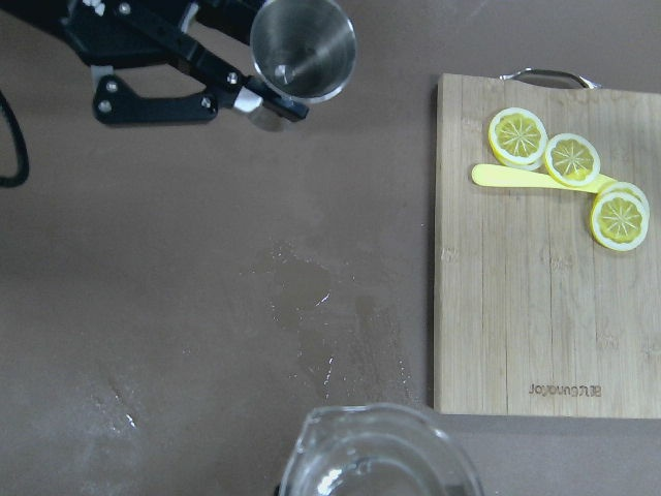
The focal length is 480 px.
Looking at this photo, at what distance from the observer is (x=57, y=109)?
0.451m

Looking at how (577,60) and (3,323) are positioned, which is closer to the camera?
(3,323)

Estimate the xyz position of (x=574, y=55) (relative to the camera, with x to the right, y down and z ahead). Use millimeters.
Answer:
(263, -207, 516)

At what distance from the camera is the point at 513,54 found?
0.509m

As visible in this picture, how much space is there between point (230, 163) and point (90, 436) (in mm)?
272

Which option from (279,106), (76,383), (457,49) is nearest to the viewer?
(279,106)

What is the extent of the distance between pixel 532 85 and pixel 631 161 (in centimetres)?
12.7

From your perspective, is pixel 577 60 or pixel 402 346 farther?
pixel 577 60

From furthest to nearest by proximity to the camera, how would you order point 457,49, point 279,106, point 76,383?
point 457,49
point 76,383
point 279,106

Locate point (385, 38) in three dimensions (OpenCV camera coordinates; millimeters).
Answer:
(56, -217, 498)

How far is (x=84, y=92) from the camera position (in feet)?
1.498

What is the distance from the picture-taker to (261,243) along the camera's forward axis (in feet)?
1.480

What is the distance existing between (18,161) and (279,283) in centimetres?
26.6

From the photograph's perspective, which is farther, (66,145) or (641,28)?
(641,28)

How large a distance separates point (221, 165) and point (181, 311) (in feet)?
0.467

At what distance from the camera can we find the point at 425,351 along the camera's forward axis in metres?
0.450

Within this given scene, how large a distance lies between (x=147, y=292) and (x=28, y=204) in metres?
0.136

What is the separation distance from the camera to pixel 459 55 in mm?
503

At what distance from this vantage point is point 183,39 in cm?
22.2

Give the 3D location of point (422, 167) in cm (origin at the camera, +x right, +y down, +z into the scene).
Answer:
(9.2, -7.9, 47.9)

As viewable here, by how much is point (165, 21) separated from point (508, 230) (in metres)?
0.354

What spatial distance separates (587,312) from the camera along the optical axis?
17.88 inches

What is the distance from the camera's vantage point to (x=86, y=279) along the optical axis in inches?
16.91
